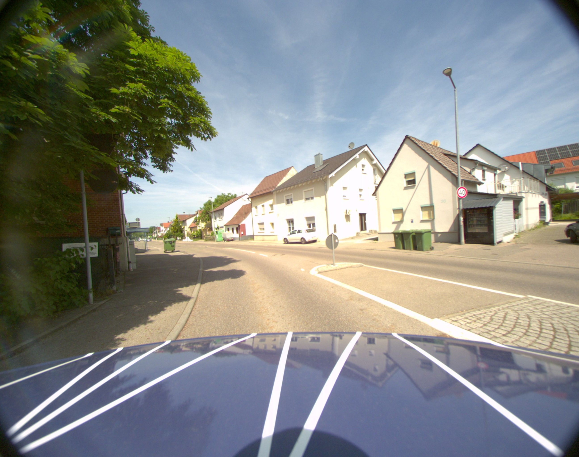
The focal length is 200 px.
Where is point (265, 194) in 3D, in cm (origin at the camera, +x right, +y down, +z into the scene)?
(-331, -479, 2703)

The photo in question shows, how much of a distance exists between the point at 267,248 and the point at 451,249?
1294 centimetres

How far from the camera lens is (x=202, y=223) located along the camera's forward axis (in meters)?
51.1

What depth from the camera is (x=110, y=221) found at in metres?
8.40

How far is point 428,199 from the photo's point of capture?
41.8 ft

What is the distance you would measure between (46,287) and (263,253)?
36.0 feet

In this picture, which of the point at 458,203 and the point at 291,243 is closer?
the point at 458,203

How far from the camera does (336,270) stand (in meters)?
7.43

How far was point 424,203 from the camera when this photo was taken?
12962 mm

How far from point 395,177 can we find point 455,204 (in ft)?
13.4

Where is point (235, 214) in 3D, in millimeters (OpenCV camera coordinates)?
(-10745, -3179, 39664)

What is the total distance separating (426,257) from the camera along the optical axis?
9437mm

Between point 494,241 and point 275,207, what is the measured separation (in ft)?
64.4

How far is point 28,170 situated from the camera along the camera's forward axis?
3415 millimetres

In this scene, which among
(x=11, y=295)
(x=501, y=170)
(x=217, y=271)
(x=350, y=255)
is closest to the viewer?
(x=11, y=295)

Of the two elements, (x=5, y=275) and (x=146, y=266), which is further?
(x=146, y=266)

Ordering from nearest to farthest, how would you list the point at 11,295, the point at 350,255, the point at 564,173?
the point at 11,295 < the point at 350,255 < the point at 564,173

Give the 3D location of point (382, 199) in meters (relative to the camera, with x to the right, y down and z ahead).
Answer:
(6.91, -2.37, 15.23)

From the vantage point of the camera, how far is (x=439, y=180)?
480 inches

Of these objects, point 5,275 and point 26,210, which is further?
point 5,275

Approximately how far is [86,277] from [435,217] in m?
16.0

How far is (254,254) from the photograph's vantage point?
14.7 m

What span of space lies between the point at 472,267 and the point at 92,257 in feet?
37.4
